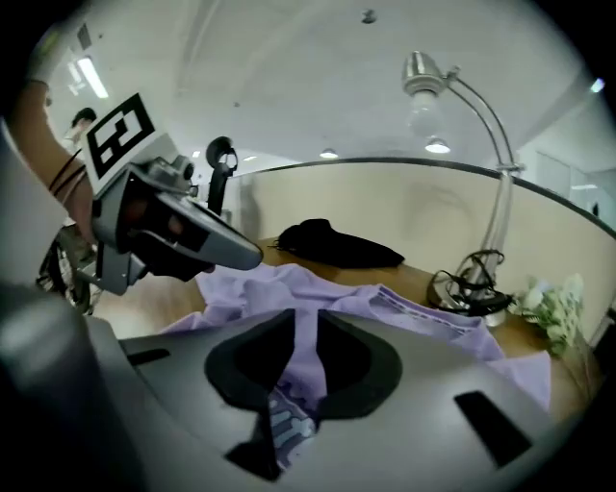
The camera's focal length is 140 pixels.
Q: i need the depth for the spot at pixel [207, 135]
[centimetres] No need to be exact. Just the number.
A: 276
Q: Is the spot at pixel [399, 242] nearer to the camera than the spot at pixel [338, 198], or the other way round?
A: spot at pixel [399, 242]
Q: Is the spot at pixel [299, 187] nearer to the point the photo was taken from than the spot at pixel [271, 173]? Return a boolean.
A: True
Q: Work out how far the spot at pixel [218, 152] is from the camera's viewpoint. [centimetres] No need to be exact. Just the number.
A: 57
